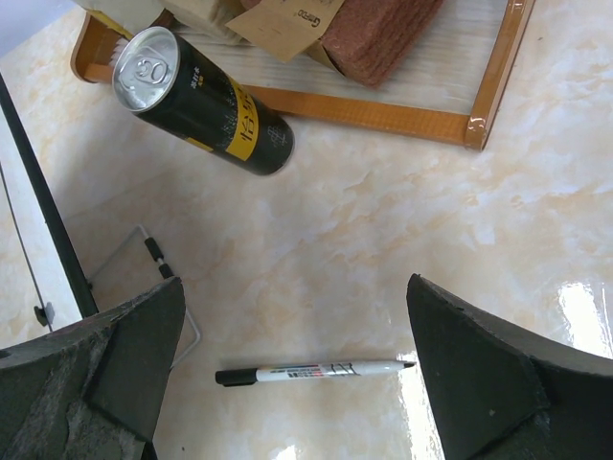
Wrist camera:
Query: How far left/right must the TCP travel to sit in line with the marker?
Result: Left: 5cm
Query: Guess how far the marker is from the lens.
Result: ~32cm
